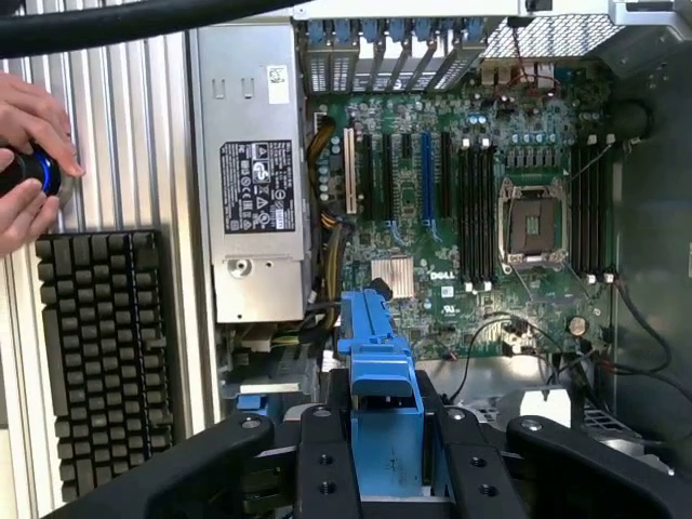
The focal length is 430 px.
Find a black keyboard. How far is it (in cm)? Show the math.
Position in the image: (106, 345)
Edge pixels: (50, 369), (166, 357)
Span in pixels = sqrt((166 - 50)^2 + (369 - 357)^2) = 117 px
True span: about 12.2 cm
Depth = focal length * true span / span in pixels = 430 * 12.2 / 117 = 44.8 cm
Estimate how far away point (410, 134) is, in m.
0.442
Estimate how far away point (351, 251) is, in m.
0.459
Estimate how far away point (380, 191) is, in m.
0.453
